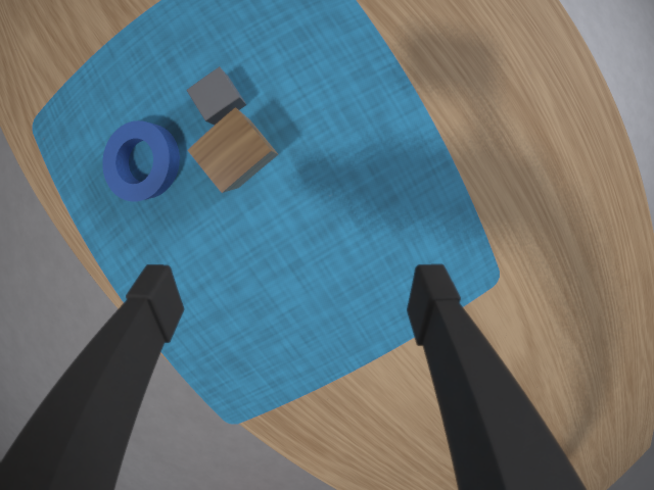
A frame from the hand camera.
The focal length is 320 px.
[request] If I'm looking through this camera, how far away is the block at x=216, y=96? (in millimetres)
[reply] Its depth is about 178 mm.
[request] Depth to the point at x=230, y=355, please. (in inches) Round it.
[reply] 10 in.
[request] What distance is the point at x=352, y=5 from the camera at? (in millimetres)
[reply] It's roughly 190 mm from the lens.
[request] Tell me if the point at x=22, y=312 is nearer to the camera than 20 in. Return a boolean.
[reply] False
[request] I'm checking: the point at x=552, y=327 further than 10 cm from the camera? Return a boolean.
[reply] True
